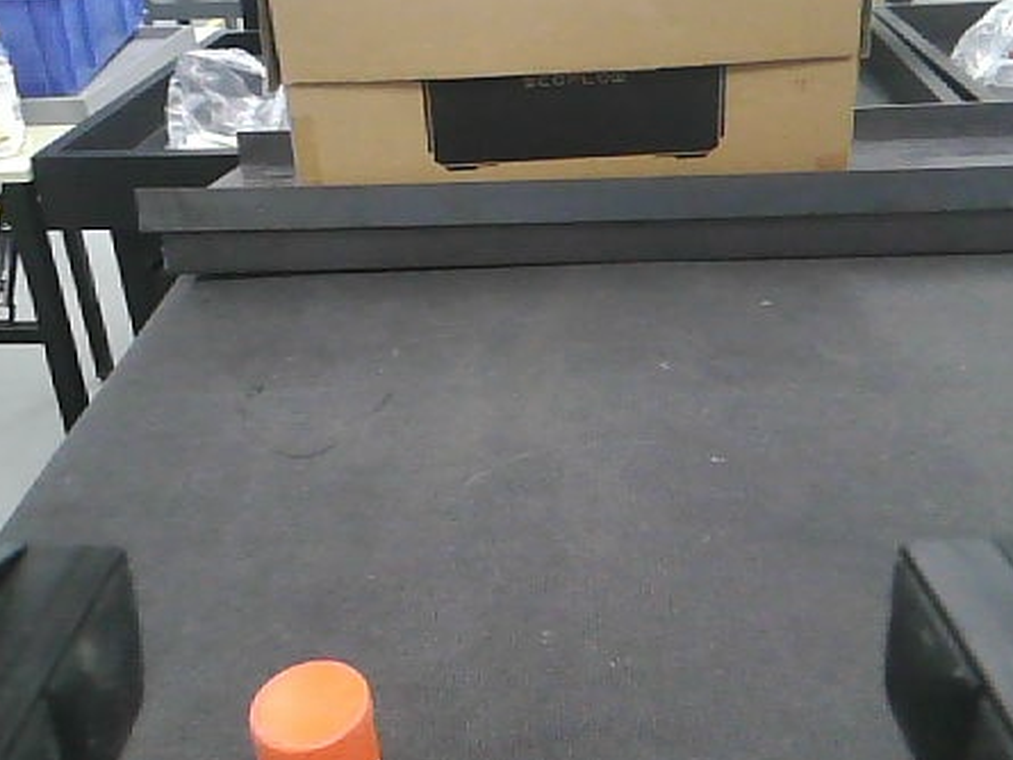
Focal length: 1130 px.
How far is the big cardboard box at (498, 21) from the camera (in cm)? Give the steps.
Physical size ≈ 45.1 cm
Endpoints: (267, 29), (863, 9)
Apparent size = √((863 - 267)² + (29 - 9)²) = 596 px
Depth = focal length × physical size / apparent size = 1130 × 45.1 / 596 = 85.5 cm
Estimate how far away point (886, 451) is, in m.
0.68
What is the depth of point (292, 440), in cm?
72.1
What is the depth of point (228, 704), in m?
0.53
